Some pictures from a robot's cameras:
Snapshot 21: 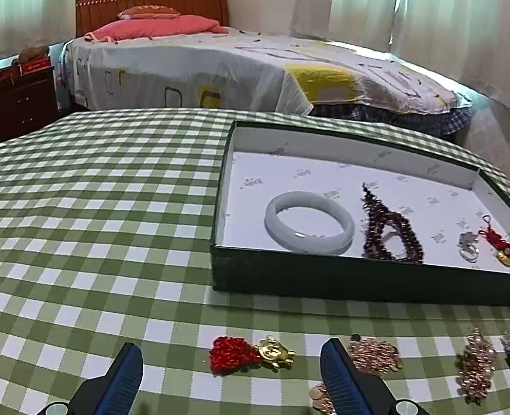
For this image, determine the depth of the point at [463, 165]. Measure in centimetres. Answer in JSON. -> {"result_cm": 35.0}
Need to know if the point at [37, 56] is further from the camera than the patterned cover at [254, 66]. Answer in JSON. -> {"result": true}
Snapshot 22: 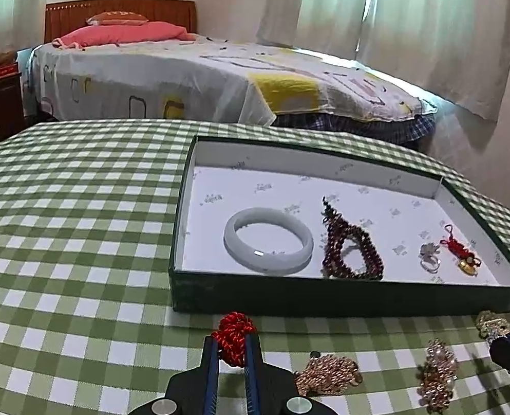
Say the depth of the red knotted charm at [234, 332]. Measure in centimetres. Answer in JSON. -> {"result_cm": 11.4}
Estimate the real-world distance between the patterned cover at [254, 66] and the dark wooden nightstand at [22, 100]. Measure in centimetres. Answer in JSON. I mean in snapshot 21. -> {"result_cm": 173.2}
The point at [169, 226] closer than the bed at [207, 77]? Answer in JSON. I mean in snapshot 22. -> {"result": true}
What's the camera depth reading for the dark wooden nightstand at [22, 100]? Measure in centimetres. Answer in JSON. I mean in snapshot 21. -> {"result_cm": 150.6}
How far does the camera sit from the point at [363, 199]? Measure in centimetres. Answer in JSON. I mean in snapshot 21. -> {"result_cm": 28.8}
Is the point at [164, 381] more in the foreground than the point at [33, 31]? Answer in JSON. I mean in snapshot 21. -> {"result": true}
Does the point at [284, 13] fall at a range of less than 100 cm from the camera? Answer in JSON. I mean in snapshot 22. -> {"result": false}
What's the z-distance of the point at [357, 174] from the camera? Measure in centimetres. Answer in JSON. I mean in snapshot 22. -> {"result_cm": 37.2}
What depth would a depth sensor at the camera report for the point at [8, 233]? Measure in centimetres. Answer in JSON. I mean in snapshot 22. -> {"result_cm": 20.8}
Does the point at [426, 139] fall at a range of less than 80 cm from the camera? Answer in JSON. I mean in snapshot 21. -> {"result": true}
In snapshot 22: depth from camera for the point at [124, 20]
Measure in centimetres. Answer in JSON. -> {"result_cm": 179.2}
